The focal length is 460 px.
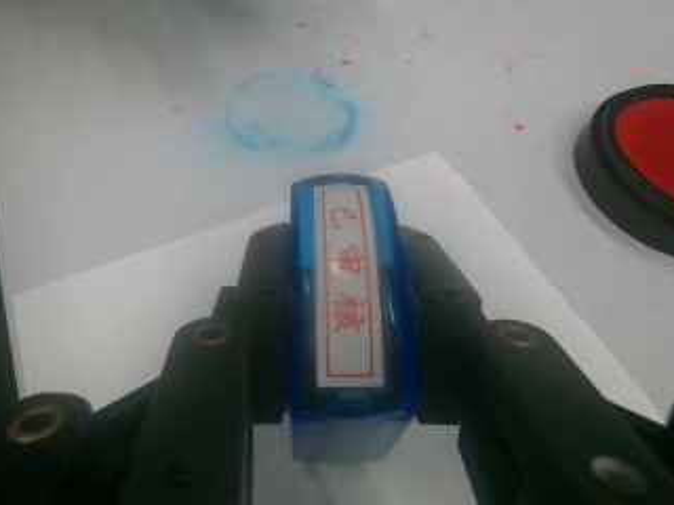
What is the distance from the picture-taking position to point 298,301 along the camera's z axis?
3.41 inches

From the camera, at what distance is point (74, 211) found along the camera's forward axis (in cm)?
13.9

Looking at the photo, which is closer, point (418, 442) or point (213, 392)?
point (213, 392)

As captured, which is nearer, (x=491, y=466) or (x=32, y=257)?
(x=491, y=466)

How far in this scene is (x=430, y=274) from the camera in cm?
8.6

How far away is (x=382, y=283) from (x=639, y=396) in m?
0.09

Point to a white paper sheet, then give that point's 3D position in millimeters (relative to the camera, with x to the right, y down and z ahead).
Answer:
[127,316], at (-59, 18, 123)

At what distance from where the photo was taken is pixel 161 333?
122mm

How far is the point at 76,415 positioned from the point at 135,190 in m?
0.10

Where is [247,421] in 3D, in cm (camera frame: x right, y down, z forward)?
(-1.2, 2.2, 6.0)

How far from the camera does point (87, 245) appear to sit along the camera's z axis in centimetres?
13.4

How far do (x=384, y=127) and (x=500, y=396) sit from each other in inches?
4.88

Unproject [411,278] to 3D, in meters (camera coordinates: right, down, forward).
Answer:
(0.014, 0.005, 0.090)

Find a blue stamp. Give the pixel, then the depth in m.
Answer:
(346, 316), 0.085 m

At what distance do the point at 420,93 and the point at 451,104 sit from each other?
0.01m

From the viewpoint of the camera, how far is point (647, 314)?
0.14 m

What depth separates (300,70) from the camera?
0.594 ft

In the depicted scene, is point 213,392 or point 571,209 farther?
point 571,209

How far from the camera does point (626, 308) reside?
141 mm
